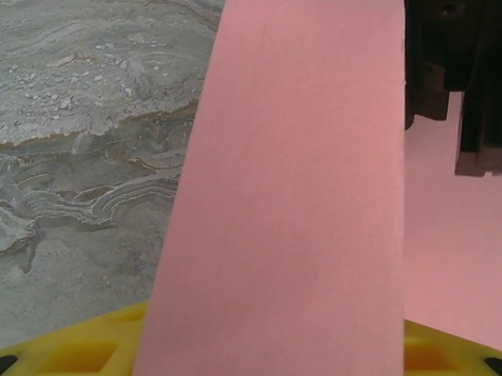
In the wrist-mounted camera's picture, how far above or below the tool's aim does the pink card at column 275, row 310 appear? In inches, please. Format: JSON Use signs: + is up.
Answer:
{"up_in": 1.2}
